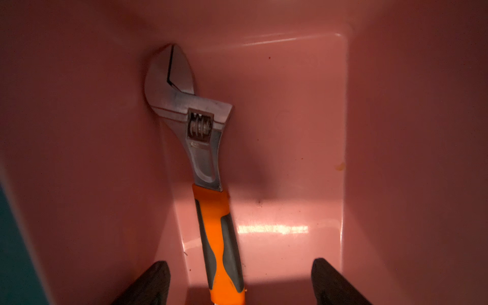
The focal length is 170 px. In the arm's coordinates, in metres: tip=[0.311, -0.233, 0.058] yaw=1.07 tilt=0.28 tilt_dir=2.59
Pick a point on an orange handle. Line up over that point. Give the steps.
Orange handle: at (219, 242)
Spot straight below the gripper: (241, 215)
Error right in the image: about -0.017 m
Error up in the image: about -0.014 m
Image right, in the arm's axes = (cos(yaw), sin(yaw)) = (cos(1.07), sin(1.07)) = (0.480, 0.877)
Image up, in the arm's axes = (-sin(yaw), cos(yaw)) = (-0.877, 0.480)
Move = error right * image right + error up * image up = -0.017 * (0.480, 0.877) + (-0.014) * (-0.877, 0.480) = (0.004, -0.022) m
New position = tip + move = (0.311, -0.233) + (0.004, -0.022) = (0.315, -0.255) m
Distance to move = sqrt(0.004^2 + (-0.022)^2) = 0.022 m
Already lined up (within 0.02 m)? 0.022 >= 0.02, so no
